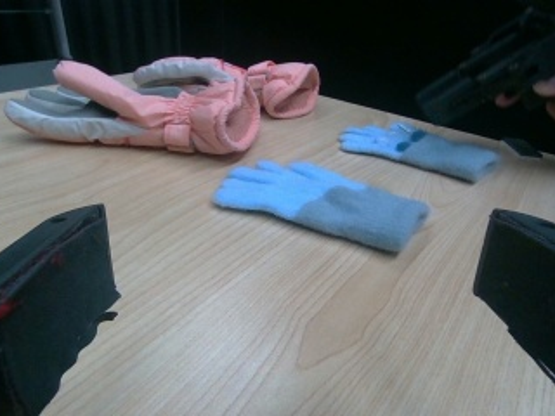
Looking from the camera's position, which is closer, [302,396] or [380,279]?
[302,396]

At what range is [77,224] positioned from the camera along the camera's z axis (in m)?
0.08

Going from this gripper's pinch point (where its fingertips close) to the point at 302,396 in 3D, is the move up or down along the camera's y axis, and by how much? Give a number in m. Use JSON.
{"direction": "down", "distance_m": 0.063}

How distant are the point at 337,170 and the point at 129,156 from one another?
6.78 inches

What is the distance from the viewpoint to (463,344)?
0.17m

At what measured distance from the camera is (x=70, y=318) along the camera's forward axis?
2.89 inches

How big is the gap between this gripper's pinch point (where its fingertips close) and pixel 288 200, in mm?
129

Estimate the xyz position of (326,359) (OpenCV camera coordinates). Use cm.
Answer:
(2.0, 6.2, 15.6)

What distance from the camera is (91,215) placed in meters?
0.08

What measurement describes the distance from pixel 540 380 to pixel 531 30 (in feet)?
0.89

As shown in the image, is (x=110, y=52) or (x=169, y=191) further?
(x=110, y=52)

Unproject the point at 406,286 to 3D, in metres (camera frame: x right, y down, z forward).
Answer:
(0.067, 0.041, 0.198)

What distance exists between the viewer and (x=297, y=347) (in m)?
0.16

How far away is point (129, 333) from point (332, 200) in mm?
143

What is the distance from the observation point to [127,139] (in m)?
0.31

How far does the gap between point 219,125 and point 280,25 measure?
493 millimetres

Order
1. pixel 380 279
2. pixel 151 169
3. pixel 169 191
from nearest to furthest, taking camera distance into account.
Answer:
pixel 380 279 → pixel 169 191 → pixel 151 169

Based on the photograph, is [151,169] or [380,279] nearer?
[380,279]

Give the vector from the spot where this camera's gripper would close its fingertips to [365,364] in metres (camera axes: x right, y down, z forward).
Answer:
(0.032, 0.056, 0.041)

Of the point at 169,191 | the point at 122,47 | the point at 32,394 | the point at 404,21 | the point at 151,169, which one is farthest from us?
the point at 122,47

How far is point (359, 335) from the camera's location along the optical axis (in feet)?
0.55

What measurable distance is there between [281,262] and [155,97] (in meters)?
0.19

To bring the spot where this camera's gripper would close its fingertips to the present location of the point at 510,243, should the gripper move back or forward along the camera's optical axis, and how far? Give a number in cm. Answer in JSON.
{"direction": "back", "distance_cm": 3.4}

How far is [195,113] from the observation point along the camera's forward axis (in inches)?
11.44

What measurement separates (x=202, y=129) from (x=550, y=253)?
9.92 inches

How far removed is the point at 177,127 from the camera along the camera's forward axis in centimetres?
29.7

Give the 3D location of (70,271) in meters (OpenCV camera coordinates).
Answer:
(-0.042, 0.013, 0.074)
